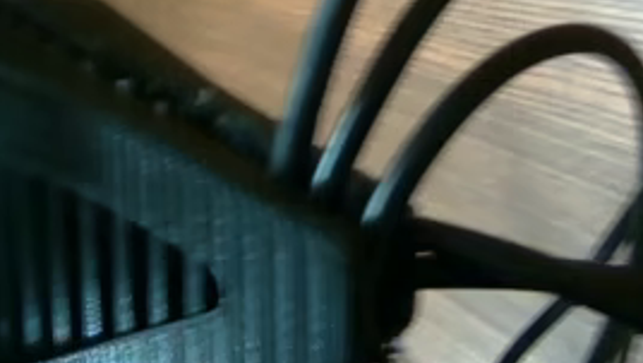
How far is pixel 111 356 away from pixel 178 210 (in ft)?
0.065

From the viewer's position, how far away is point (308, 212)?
0.260 ft

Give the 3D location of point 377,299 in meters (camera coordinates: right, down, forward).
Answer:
(0.006, 0.012, 0.081)

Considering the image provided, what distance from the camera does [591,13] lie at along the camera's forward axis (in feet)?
0.851

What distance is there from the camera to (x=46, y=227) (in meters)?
0.087

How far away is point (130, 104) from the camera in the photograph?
0.087 m

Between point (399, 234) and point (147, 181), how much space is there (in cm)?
2.7

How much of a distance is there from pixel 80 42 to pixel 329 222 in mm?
45

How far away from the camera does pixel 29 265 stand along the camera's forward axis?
8.9 cm

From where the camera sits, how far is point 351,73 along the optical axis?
372 mm

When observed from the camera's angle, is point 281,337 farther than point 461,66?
No

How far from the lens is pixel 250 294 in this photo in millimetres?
80

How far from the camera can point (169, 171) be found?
80 mm

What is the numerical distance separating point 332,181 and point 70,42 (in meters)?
0.042

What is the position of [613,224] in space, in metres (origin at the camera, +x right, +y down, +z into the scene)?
(0.092, 0.013, 0.252)

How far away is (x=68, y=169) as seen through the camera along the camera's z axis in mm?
84

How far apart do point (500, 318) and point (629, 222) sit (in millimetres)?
68

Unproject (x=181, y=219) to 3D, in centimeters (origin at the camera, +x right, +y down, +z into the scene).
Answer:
(-1.5, 0.4, 8.1)
